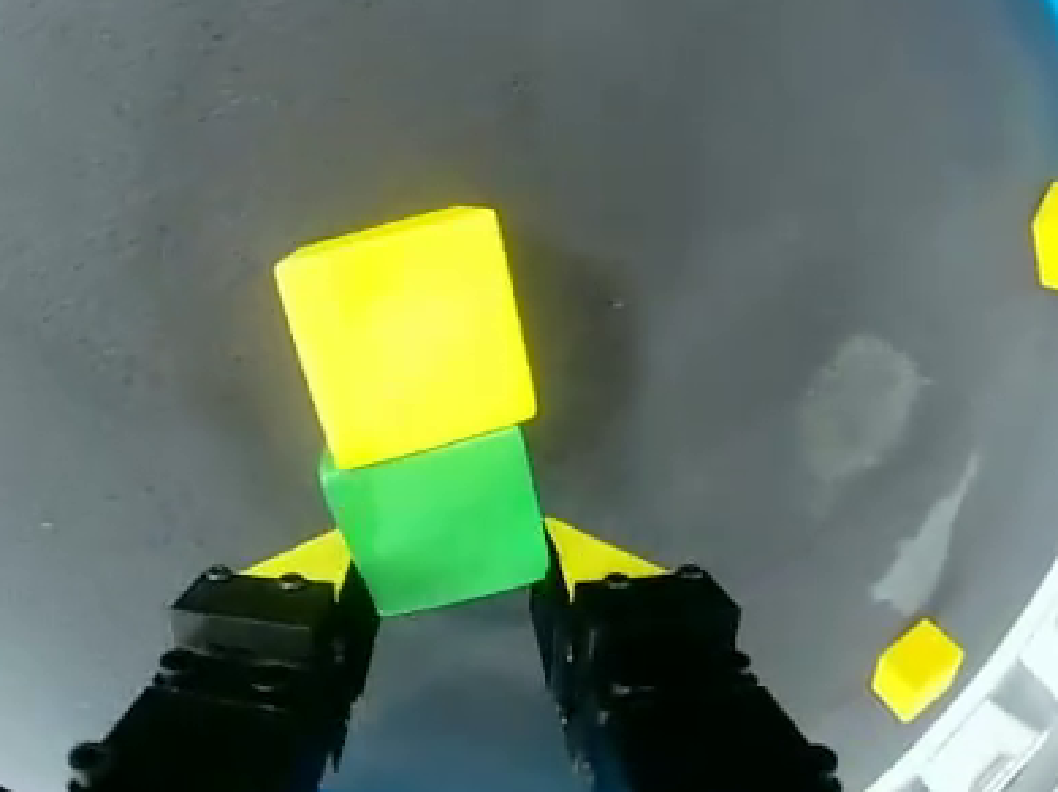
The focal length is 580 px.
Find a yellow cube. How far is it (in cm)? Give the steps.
Pixel: (400, 310)
Edges: (380, 226), (440, 446)
Size in pixels = sqrt((440 - 380)**2 + (446 - 226)**2) = 228 px
Actual size ~ 3.0 cm
Depth = focal length * actual size / size in pixels = 580 * 3.0 / 228 = 7.6 cm
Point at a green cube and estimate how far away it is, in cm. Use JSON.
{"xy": [443, 527], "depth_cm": 7.6}
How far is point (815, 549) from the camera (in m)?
0.13
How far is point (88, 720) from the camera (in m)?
0.11
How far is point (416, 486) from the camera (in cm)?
7.6
